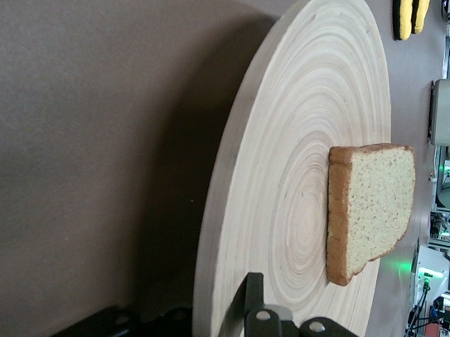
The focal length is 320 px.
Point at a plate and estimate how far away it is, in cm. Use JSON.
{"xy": [295, 133], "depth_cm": 19.4}
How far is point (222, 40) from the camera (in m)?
0.156
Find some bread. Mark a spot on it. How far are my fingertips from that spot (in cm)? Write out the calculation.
Where the fingertips would meet: pixel (236, 291), depth ~ 16.4 cm
Bread: pixel (377, 200), depth ~ 28.3 cm
Ahead = object depth - fingertip depth = 28.3 - 16.4 = 11.9 cm
Right of the fingertips ~ 11.7 cm
Down from the fingertips ~ -3.5 cm
Distance = sqrt(ahead**2 + right**2 + down**2) = sqrt(11.9**2 + 11.7**2 + (-3.5)**2) = 17.1 cm
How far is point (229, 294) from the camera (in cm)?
11.8
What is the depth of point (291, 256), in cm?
21.4
